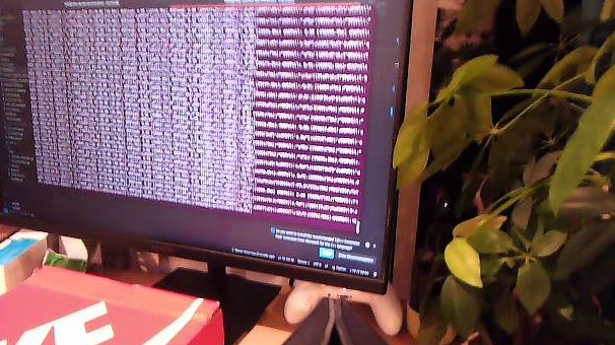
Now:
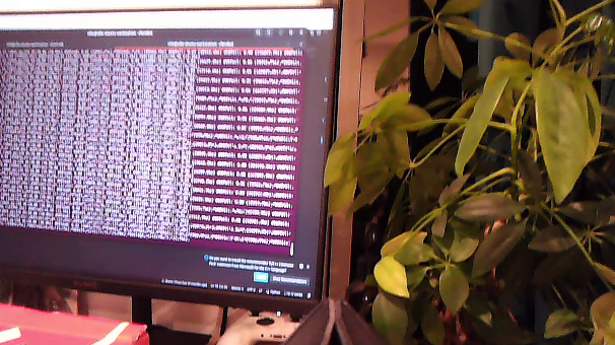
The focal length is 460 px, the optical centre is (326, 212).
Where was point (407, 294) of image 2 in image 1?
[480, 284]
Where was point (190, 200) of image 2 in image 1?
[254, 172]
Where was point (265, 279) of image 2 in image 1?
[330, 255]
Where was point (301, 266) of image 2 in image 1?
[368, 245]
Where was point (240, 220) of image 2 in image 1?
[304, 195]
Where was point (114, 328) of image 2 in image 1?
[190, 304]
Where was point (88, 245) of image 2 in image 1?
[160, 212]
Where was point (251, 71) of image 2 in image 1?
[313, 31]
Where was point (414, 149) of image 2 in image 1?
[497, 113]
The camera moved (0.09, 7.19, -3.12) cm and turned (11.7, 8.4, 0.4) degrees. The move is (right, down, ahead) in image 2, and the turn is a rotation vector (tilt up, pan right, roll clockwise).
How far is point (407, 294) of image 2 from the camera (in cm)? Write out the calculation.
In image 1: (480, 284)
Lens distortion: small
With the camera's turn undone = (480, 284) rotated by (-11.7, -8.4, -0.4) degrees = (415, 379)
Shift in y = 379 − 294 = 85 px
Pixels from centre = 379 − 212 = 167 px
Depth = (focal length × move down − pixels from centre × move ahead) / shift = (460 × 7.19 − 167 × (-3.12)) / 85 = (3307.4 − (-521.04)) / 85 = 3828.44 / 85 = 45.0 cm
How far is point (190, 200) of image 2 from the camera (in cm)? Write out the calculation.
In image 1: (254, 172)
Lens distortion: small
With the camera's turn undone = (254, 172) rotated by (-11.7, -8.4, -0.4) degrees = (182, 267)
Shift in y = 267 − 200 = 67 px
Pixels from centre = 267 − 212 = 55 px
Depth = (focal length × move down − pixels from centre × move ahead) / shift = (460 × 7.19 − 55 × (-3.12)) / 67 = (3307.4 − (-171.6)) / 67 = 3479 / 67 = 51.9 cm
